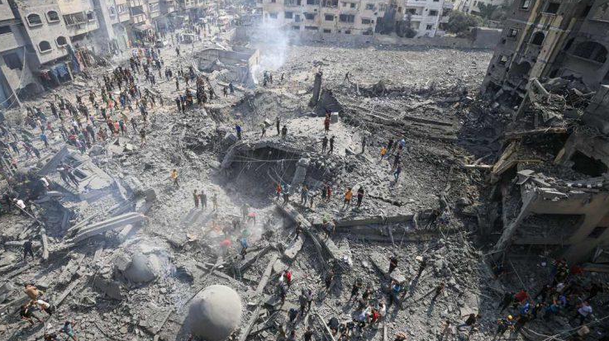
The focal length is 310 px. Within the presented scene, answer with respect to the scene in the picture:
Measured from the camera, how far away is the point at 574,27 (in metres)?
23.9

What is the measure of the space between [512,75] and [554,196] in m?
20.8

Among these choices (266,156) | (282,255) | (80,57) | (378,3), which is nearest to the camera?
(282,255)

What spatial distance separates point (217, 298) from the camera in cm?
1002

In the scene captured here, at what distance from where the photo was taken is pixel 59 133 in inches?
885

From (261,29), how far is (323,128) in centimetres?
3782

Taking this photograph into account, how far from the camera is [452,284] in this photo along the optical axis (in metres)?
13.6

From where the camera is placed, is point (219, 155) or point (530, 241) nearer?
point (530, 241)

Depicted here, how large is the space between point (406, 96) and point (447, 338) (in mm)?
23096

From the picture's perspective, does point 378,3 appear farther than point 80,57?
Yes

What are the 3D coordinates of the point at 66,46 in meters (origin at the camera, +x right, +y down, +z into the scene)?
(-23.93, -12.46, 31.20)

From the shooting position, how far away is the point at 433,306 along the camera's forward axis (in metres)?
12.9

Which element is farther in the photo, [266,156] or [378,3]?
[378,3]

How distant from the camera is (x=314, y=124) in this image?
2199 centimetres

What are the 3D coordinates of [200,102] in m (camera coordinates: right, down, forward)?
(-8.42, -5.48, 25.06)

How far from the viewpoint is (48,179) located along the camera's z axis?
1656 cm

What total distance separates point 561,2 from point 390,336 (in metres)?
28.1

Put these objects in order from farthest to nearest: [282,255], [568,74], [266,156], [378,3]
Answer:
[378,3], [568,74], [266,156], [282,255]

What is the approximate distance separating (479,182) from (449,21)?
154 feet

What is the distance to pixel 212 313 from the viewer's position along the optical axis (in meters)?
9.75

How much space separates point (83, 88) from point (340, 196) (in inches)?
1119

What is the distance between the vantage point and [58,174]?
16984mm

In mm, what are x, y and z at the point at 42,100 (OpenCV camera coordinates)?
(-23091, -6193, 27361)
